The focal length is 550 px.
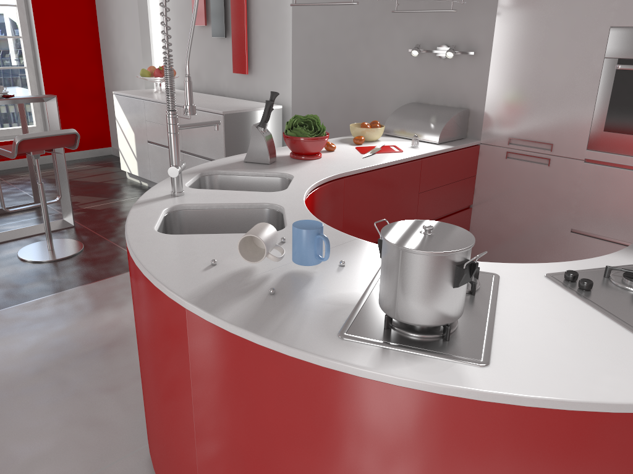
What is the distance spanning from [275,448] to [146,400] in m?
0.70

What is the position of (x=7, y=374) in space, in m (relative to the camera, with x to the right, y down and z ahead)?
(-1.39, 0.62, 2.45)

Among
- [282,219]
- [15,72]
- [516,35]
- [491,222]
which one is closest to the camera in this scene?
[282,219]

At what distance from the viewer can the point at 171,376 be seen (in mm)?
1418

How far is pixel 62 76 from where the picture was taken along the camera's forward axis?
20.1 ft

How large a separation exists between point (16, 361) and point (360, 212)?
1.75 metres

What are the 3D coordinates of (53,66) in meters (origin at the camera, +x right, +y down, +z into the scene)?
(-2.89, -1.87, 6.03)

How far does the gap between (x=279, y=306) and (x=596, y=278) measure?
2.70 ft

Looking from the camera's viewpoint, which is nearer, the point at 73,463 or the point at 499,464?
the point at 499,464

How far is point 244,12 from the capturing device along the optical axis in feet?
15.3

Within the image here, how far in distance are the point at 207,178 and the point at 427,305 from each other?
5.18 feet

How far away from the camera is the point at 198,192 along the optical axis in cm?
209

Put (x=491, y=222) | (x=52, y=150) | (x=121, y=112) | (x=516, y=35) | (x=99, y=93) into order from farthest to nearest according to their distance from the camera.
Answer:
(x=99, y=93)
(x=121, y=112)
(x=52, y=150)
(x=491, y=222)
(x=516, y=35)

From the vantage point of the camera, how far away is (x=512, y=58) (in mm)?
2999

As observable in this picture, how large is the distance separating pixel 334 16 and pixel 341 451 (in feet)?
11.0

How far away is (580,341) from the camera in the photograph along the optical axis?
112 cm

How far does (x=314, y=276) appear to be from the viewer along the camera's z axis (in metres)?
1.39

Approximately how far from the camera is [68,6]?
5973mm

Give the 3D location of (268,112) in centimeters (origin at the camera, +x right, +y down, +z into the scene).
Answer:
(-22, -57, 251)

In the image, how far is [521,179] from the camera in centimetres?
313

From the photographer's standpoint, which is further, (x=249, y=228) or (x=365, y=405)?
(x=249, y=228)

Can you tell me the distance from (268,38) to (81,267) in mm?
2431

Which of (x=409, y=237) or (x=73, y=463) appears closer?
(x=409, y=237)
